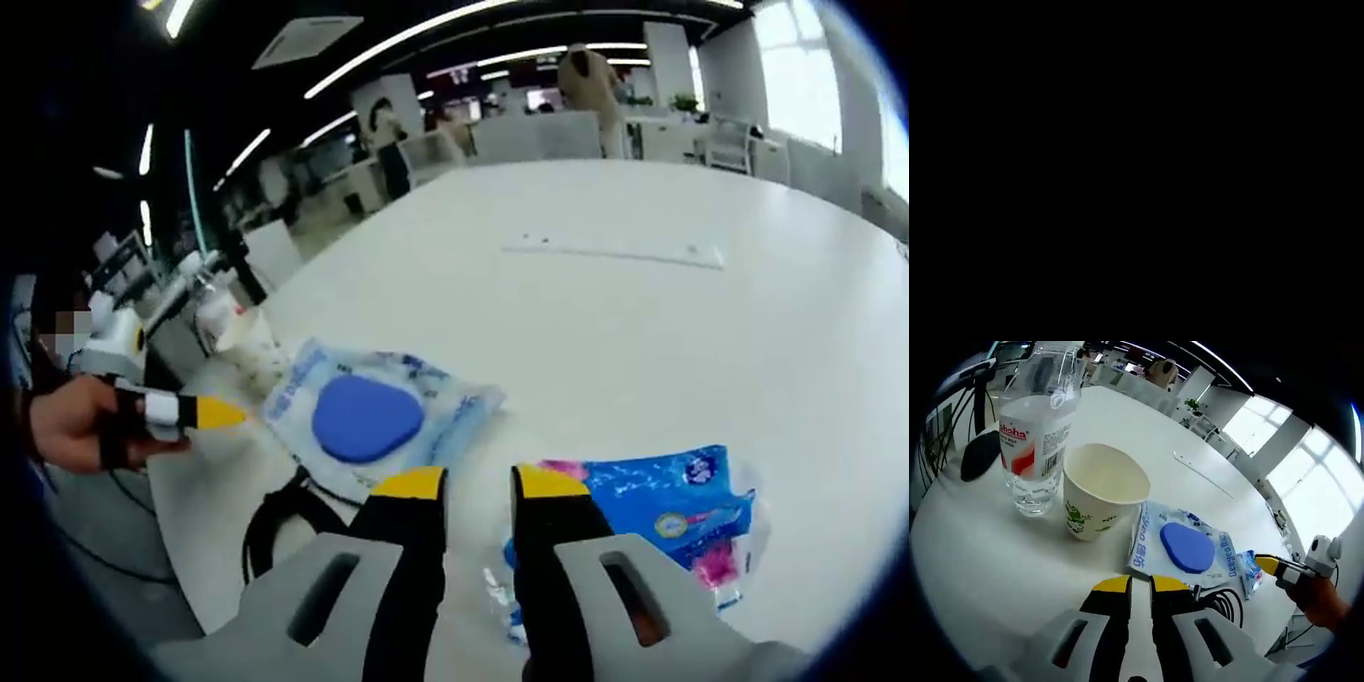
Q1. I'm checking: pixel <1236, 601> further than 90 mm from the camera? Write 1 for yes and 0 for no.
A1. 1

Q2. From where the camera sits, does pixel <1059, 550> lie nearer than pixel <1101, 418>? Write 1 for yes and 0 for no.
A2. 1

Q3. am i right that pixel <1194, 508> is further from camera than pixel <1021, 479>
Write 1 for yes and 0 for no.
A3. 1

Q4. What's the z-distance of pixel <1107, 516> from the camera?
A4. 110 mm

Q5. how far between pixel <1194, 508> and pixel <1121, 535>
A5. 180 mm

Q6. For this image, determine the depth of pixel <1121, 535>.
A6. 177 mm

